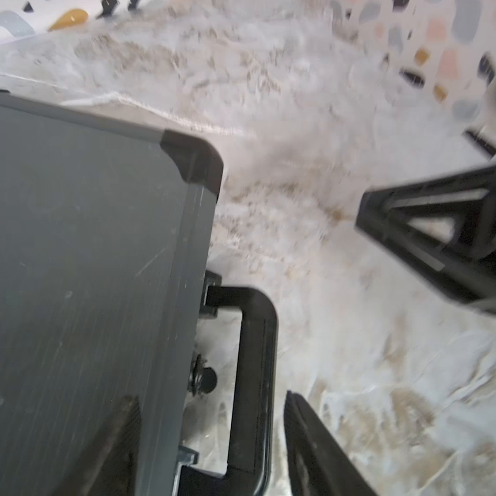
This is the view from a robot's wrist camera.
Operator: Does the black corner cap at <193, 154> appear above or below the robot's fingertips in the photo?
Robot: above
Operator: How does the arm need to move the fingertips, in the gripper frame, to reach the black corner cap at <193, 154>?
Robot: left 0.015 m, up 0.043 m, forward 0.160 m
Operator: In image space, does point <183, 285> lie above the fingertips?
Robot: yes
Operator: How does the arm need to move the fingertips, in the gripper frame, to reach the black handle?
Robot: right 0.018 m, down 0.066 m, forward 0.025 m
